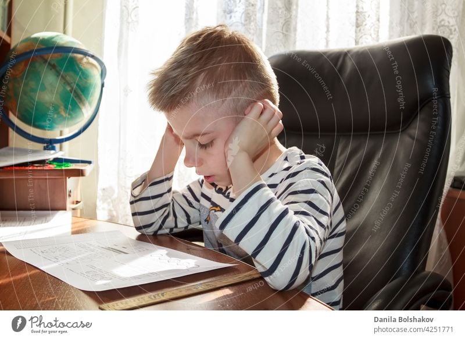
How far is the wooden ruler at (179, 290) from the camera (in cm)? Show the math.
Edges: (102, 310), (258, 273)
True span ≈ 17.2 cm
Span in pixels = √((258 - 102)² + (310 - 273)²) = 160 px
Focal length ≈ 440 px
Distance = focal length · true span / span in pixels = 440 · 17.2 / 160 = 47.3 cm
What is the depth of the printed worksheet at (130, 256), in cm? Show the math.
Edges: (3, 242), (231, 265)
True span ≈ 30.8 cm
Span in pixels = √((231 - 3)² + (265 - 242)²) = 229 px
Distance = focal length · true span / span in pixels = 440 · 30.8 / 229 = 59.2 cm
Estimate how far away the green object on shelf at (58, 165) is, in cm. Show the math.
Edges: (48, 163), (72, 164)
True span ≈ 5.5 cm
Span in pixels = √((72 - 48)² + (164 - 163)²) = 24 px
Distance = focal length · true span / span in pixels = 440 · 5.5 / 24 = 100.8 cm
